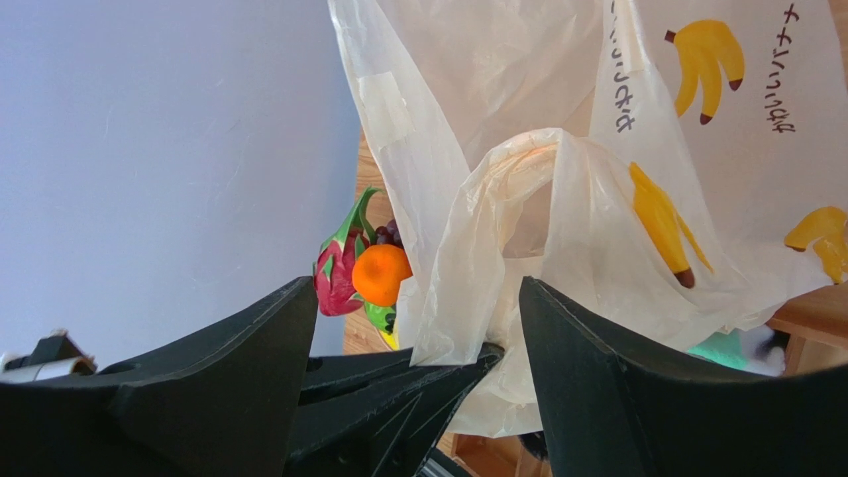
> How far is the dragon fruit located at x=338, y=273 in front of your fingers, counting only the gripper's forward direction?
It's 10 inches.
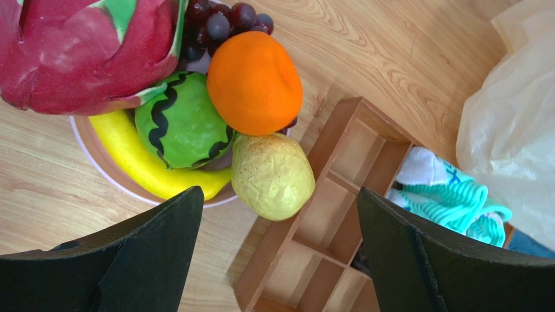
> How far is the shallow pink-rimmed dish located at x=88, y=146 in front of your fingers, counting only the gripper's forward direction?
It's 3 inches.
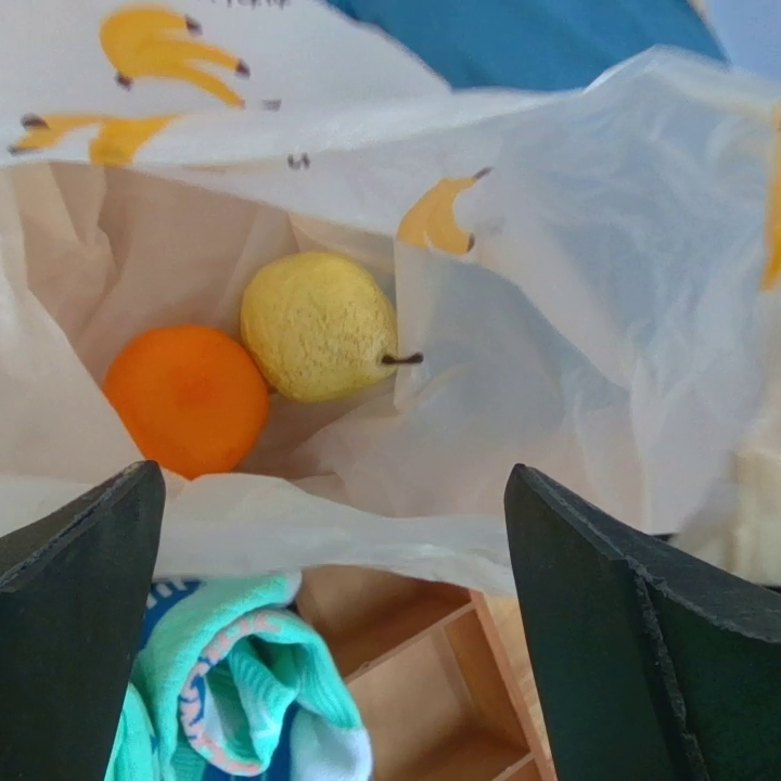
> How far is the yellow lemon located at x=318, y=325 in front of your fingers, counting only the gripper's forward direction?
It's 6 inches.
